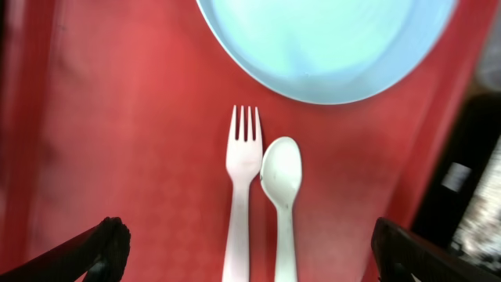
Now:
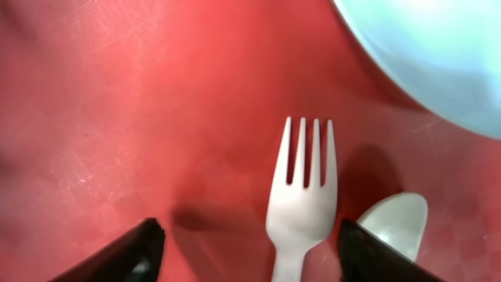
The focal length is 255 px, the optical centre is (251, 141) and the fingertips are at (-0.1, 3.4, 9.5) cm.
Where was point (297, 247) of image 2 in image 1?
[245, 175]
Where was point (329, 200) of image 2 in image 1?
[260, 147]
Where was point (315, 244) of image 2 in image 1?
[256, 173]
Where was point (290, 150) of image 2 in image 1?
[236, 122]
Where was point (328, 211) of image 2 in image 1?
[260, 153]
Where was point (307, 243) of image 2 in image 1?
[250, 172]
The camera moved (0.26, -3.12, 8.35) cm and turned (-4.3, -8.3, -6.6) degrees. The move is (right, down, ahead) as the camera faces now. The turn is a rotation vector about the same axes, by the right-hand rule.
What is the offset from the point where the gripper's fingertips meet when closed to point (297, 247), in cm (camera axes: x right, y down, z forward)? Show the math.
Match in image 1: (245, 175)
Lens distortion: small
With the camera's turn undone = (245, 175) rotated by (4.3, 8.3, 6.6) degrees = (279, 157)
Disparity in y = 157 − 247 = -90 px
Pixels from centre = 157 − 141 = 16 px
Depth = (focal length × move down − pixels from centre × move ahead) ÷ disparity = (255 × (-3.12) − 16 × 8.35) ÷ (-90) = (-795.6 − 133.6) ÷ (-90) = -929.2 ÷ (-90) = 10.3 cm
Right of the camera = (x − centre x) × depth ÷ focal length = (297 − 251) × 10.3 ÷ 255 = 1.9 cm
Down from the camera = (y − centre y) × depth ÷ focal length = (247 − 141) × 10.3 ÷ 255 = 4.3 cm
From the fingertips = (right, down, depth) − fingertips = (1.9, 4.3, 10.3) − (-0.1, 3.4, 9.5) = (2.0, 0.9, 0.8) cm
Between the fingers? maybe
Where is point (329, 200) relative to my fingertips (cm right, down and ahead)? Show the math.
Match in image 1: (260, 147)
Lens distortion: small
With the camera's turn undone = (260, 147) rotated by (4.3, 8.3, 6.6) degrees = (298, 131)
Disparity in y = 131 − 200 = -69 px
Pixels from centre = 131 − 141 = -10 px
Depth = (focal length × move down − pixels from centre × move ahead) ÷ disparity = (255 × (-3.12) − (-10) × 8.35) ÷ (-69) = (-795.6 − (-83.5)) ÷ (-69) = -712.1 ÷ (-69) = 10.3 cm
Right of the camera = (x − centre x) × depth ÷ focal length = (329 − 251) × 10.3 ÷ 255 = 3.2 cm
Down from the camera = (y − centre y) × depth ÷ focal length = (200 − 141) × 10.3 ÷ 255 = 2.4 cm
From the fingertips = (right, down, depth) − fingertips = (3.2, 2.4, 10.3) − (-0.1, 3.4, 9.5) = (3.3, -1.0, 0.8) cm
Between the fingers? maybe
